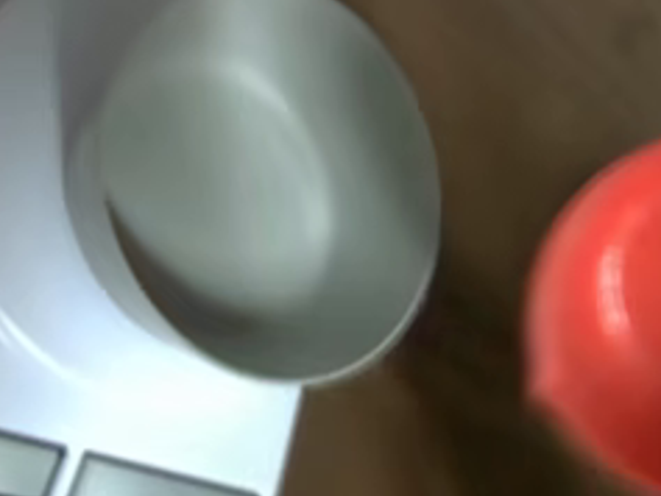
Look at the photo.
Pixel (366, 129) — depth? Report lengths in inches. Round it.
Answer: 12 inches.
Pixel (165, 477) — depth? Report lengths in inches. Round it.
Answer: 12 inches.
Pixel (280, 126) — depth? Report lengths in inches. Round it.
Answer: 12 inches.
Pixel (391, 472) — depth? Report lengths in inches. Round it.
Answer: 15 inches.
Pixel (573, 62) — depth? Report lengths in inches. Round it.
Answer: 20 inches.
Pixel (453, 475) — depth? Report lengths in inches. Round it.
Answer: 16 inches.
